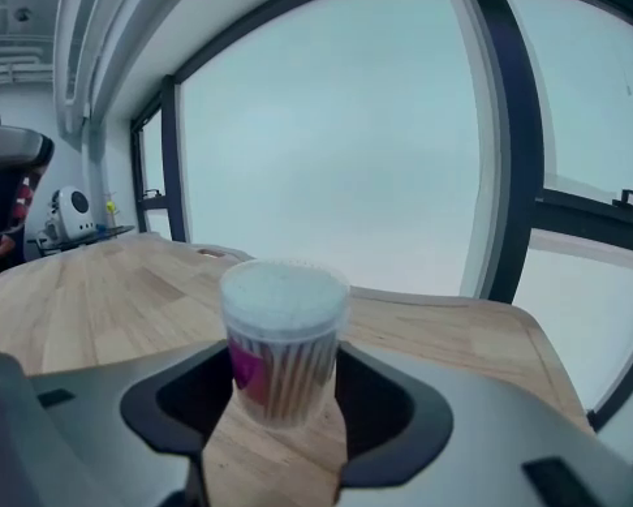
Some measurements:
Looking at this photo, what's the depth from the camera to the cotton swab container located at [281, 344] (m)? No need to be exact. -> Around 0.07 metres
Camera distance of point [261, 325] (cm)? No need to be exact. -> Around 7 centimetres
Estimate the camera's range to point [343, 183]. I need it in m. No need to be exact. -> Around 0.66 metres
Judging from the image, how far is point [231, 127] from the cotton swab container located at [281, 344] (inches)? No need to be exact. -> Around 42 inches
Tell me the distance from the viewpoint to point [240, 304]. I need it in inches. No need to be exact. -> Around 3 inches
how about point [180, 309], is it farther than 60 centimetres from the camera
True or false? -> False
